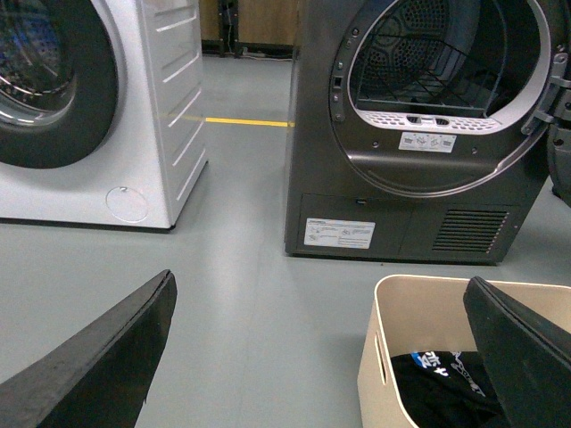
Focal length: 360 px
Operator: How far does the camera sit from the spot at pixel (x=538, y=86)? (in metres) Answer in a sentence.
Robot: I'd estimate 0.722 m.
Operator: Let me check the distance from the beige hamper near (x=406, y=356) to the spot at pixel (x=538, y=86). (in metres) Answer in a sentence.
Robot: That's roughly 0.606 m.
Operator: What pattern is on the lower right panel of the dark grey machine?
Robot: It has a vent of closely spaced horizontal slats.
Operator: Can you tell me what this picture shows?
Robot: A gripper's-eye view of a grey floor with a white front-loading machine on the left, a dark grey one with its door open on the right, and a beige bin holding dark fabric in front.
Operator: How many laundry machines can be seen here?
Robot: There are two laundry machines.
Operator: Which is closer to the camera if you compare the spot at pixel (x=219, y=207) and the spot at pixel (x=335, y=185)? Answer in a sentence.
Robot: The nearer one is the spot at pixel (x=335, y=185).
Operator: which one closer to camera, the beige hamper near (x=406, y=356) or the spot at pixel (x=138, y=204)? Answer in a sentence.
Robot: The beige hamper near (x=406, y=356) is closer.
